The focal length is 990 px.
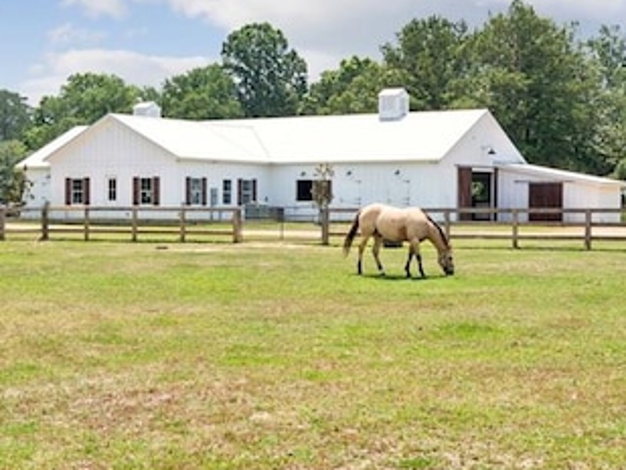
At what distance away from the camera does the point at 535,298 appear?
503 inches

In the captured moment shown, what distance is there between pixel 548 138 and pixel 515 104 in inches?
109

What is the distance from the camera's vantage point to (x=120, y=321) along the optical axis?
10591mm

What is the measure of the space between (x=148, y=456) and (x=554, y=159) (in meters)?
51.6

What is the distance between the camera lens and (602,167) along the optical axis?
57.1 m

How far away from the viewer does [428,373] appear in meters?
7.85

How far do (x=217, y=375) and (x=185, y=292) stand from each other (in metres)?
5.68

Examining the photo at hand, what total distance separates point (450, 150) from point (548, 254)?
18.1 meters

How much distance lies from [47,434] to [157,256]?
14284mm

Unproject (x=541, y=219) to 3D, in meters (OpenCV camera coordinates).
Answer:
(9.48, -0.64, 41.52)

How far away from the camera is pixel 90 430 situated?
20.0 ft

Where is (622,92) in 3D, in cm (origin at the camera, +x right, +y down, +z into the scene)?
(2158, -998, 6980)

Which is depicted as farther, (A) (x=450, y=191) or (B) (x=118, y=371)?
(A) (x=450, y=191)

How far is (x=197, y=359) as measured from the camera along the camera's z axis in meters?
8.37

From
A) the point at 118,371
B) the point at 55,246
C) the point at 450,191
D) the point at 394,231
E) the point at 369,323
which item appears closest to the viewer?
the point at 118,371

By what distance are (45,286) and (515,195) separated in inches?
1213

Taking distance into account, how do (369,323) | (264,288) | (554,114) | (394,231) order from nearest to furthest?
(369,323)
(264,288)
(394,231)
(554,114)

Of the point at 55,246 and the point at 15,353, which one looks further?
the point at 55,246

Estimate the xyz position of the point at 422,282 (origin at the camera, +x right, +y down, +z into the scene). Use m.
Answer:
(1.63, 0.71, 14.91)

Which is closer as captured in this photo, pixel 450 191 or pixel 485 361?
pixel 485 361

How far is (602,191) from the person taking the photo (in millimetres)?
40799

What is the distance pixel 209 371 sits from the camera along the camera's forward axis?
7864mm

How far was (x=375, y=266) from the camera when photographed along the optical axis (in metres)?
17.9
